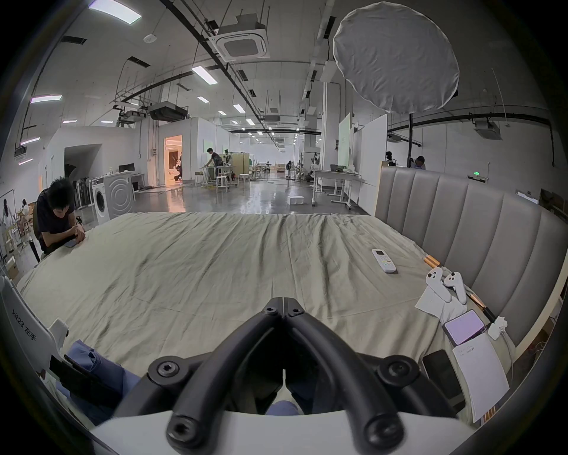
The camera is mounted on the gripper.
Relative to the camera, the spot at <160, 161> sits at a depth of 224 in.
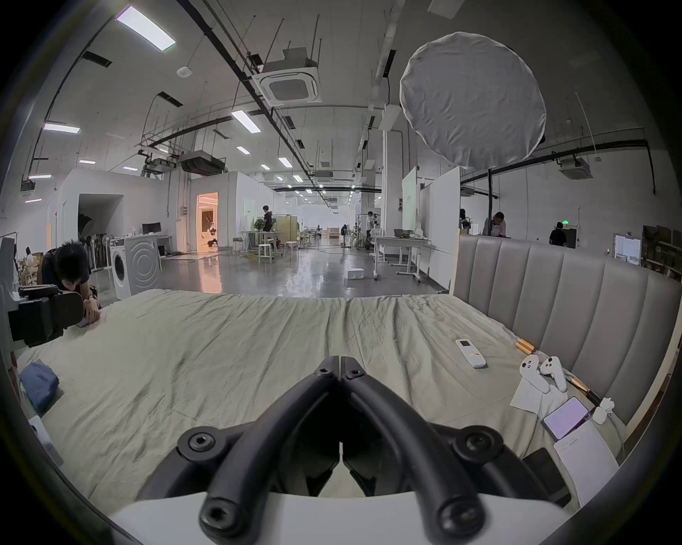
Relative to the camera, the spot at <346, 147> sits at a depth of 271 in.
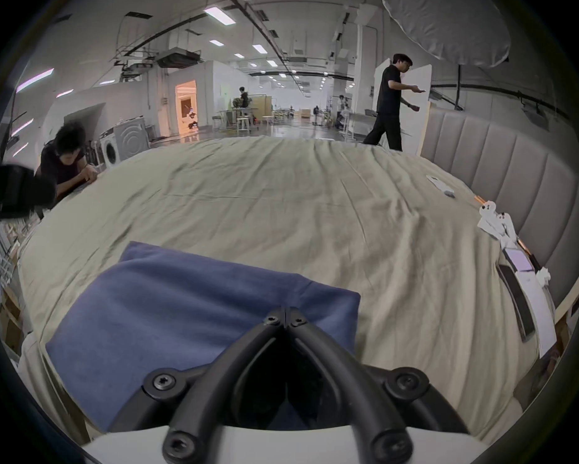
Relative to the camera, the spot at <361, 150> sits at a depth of 28 in.
